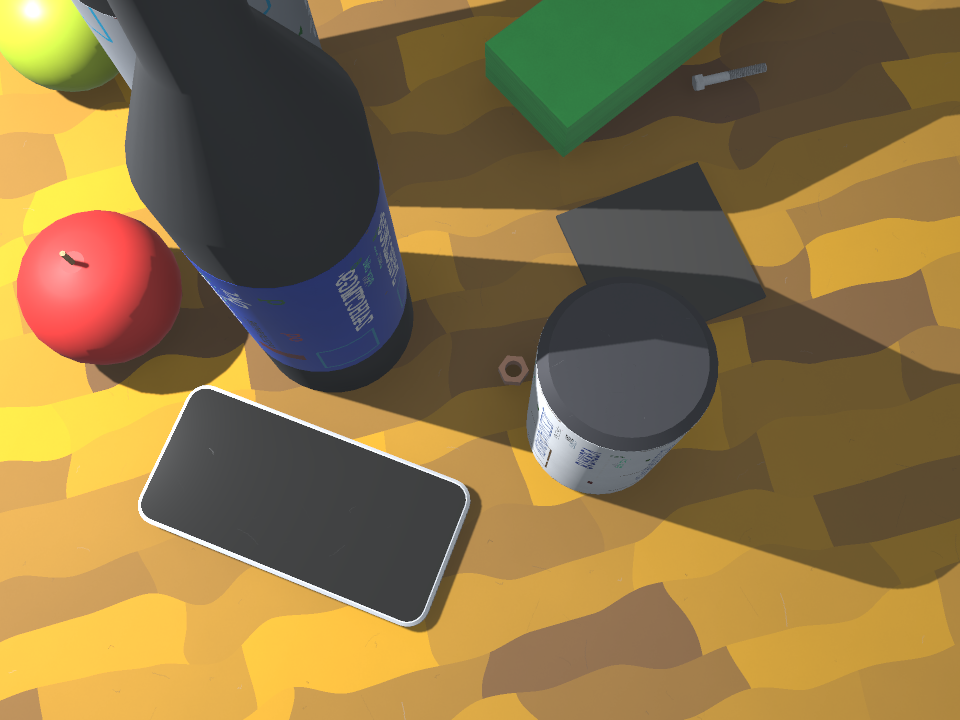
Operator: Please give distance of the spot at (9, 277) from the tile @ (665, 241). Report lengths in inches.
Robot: 13.1 inches
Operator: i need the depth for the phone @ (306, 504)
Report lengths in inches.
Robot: 17.8 inches
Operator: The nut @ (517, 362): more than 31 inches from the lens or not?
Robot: no
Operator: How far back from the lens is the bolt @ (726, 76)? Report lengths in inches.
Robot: 20.1 inches
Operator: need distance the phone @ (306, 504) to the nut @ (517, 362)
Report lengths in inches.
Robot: 4.7 inches
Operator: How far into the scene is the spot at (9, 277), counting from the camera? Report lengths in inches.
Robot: 19.4 inches
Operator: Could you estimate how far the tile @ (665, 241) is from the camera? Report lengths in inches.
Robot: 19.3 inches
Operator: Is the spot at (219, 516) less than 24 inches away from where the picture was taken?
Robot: yes
